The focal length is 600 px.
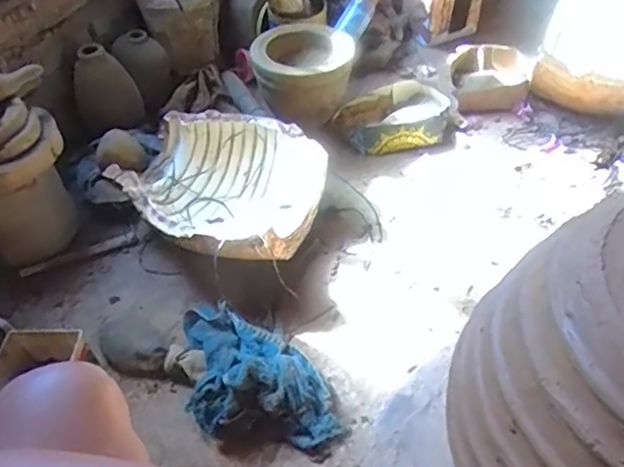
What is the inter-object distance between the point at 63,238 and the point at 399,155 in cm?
68.8

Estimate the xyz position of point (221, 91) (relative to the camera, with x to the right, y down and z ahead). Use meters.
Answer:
(-0.209, -0.330, 1.378)

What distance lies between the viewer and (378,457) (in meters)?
0.577

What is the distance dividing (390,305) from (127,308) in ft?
1.508

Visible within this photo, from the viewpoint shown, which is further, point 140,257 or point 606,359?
point 140,257

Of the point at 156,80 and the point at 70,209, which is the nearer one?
the point at 70,209

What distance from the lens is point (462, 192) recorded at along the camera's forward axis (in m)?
1.199

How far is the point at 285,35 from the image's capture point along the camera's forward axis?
1.244 meters

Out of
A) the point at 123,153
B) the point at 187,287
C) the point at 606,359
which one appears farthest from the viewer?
the point at 123,153

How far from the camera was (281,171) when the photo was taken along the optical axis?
3.689ft

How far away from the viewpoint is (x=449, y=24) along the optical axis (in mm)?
1505

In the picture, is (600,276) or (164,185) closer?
(600,276)

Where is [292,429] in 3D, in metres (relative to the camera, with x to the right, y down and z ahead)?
(-0.027, 0.277, 0.843)

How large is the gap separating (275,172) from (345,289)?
26.4 centimetres

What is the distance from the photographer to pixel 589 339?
1.026 ft

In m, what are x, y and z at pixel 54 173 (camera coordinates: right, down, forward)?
(-0.443, -0.103, 1.025)

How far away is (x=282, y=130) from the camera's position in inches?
43.79

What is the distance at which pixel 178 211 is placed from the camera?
3.662ft

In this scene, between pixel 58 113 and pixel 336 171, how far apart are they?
59.9 centimetres

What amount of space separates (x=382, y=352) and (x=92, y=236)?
0.576 metres

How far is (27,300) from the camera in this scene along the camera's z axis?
1.032 metres

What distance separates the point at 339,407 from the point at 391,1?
1.139 metres

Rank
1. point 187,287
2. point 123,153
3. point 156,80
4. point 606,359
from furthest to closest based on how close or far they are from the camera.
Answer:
point 156,80
point 123,153
point 187,287
point 606,359
